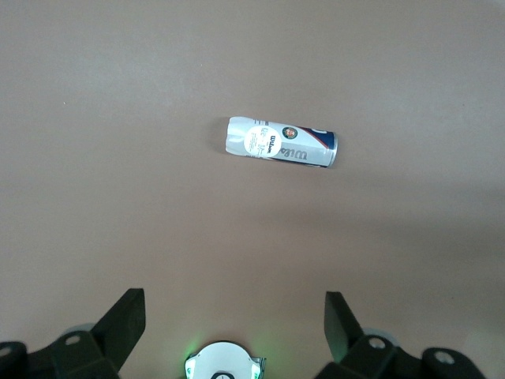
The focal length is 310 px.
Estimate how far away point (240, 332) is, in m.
0.760
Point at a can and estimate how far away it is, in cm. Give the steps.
Pixel: (255, 138)
Opposite edges: (227, 133), (336, 152)
Size in the image = sqrt((336 - 227)^2 + (152 - 133)^2) = 111 px
Physical size: about 21.2 cm
Depth = focal length * physical size / size in the image = 310 * 21.2 / 111 = 59.2 cm
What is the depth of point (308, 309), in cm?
75.3
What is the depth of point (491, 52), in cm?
62.8
